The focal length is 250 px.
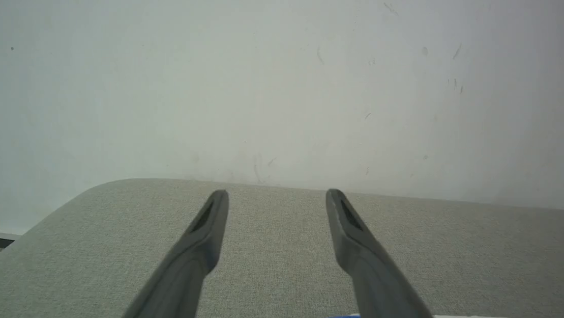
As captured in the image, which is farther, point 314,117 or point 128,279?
point 314,117

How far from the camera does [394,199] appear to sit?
0.45m

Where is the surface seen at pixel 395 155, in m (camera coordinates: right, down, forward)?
(0.257, -0.007, 0.569)

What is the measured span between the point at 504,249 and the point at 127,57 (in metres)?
0.72

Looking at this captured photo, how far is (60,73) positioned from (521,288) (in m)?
0.85

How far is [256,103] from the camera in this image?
1.769ft

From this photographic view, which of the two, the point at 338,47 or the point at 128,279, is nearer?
the point at 128,279

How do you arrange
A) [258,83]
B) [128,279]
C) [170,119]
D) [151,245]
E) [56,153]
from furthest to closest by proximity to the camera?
1. [56,153]
2. [170,119]
3. [258,83]
4. [151,245]
5. [128,279]

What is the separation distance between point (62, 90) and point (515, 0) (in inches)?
36.87

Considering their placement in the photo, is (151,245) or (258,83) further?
(258,83)

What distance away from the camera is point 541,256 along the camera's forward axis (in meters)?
0.31

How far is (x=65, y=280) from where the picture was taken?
249 millimetres

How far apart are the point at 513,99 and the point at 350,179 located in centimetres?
38.0

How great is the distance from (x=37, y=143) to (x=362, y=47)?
0.79 m

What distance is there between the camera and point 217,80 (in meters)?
0.52

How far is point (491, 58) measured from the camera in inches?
18.77

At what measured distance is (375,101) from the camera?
52.3cm

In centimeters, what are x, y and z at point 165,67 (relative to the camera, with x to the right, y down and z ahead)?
(-24.1, -18.8, 52.0)

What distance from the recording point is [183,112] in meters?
0.56

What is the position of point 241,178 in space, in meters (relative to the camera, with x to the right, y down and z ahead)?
(-0.098, 0.048, 0.614)

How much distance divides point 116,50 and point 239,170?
1.166 ft

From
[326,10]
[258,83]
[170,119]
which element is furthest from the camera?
[170,119]

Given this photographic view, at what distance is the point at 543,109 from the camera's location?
20.05 inches
